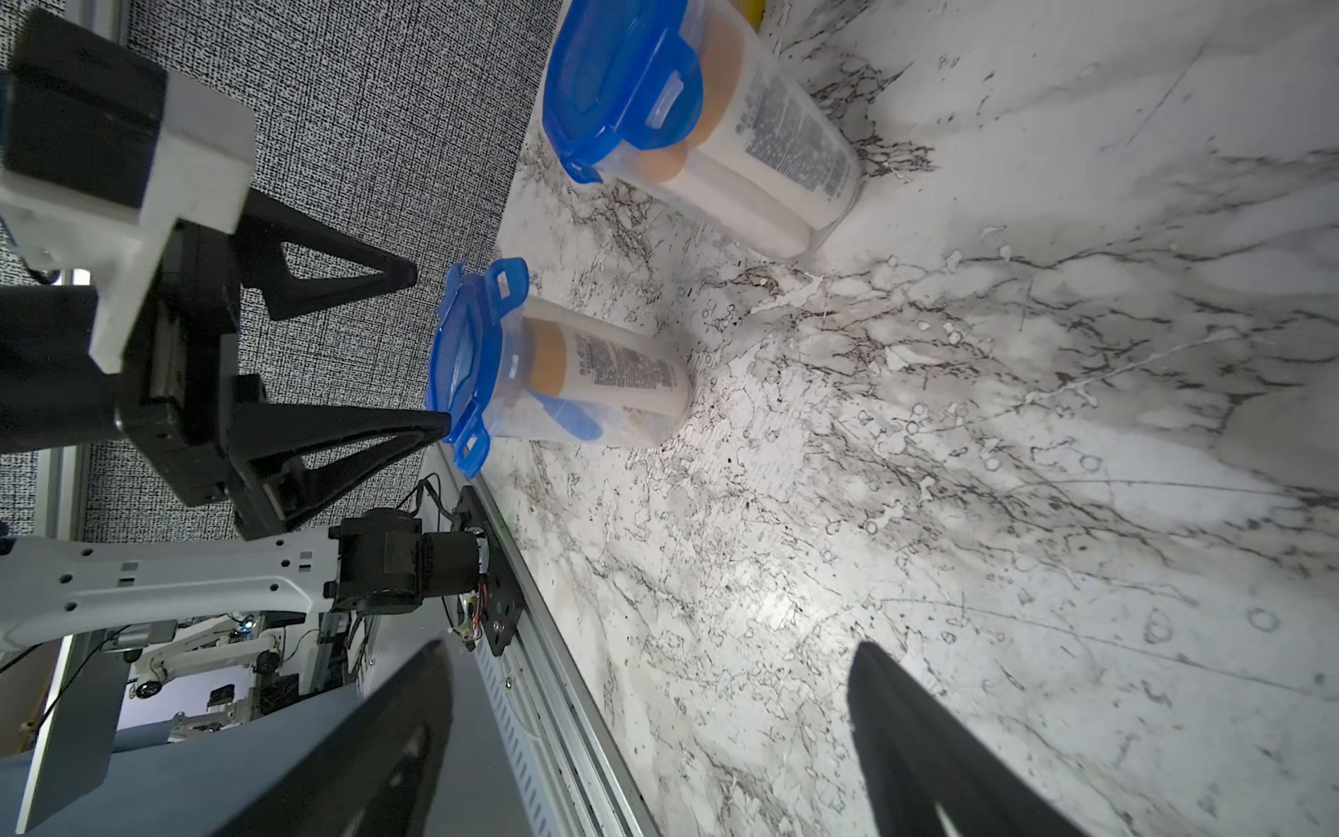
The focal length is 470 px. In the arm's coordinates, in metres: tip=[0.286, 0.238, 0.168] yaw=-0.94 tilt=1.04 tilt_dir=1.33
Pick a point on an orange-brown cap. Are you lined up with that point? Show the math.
Orange-brown cap: at (549, 354)
Spot straight below the gripper: (932, 606)
Gap right in the image ≈ -0.123 m
Gap up in the image ≈ 0.108 m
Image right, in the arm's axes = (cos(yaw), sin(yaw)) = (cos(-0.94), sin(-0.94)) = (0.590, -0.808)
Image up, in the arm's axes = (-sin(yaw), cos(yaw)) = (0.808, 0.590)
Move = gap right · image right + gap up · image up = -0.123 · (0.590, -0.808) + 0.108 · (0.808, 0.590) = (0.015, 0.163) m
New position = tip + move = (0.286, 0.238) + (0.015, 0.163) = (0.301, 0.401) m
Distance to move = √(0.015² + 0.163²) = 0.164 m
Lined up (within 0.02 m)? 0.164 ≥ 0.02, so no
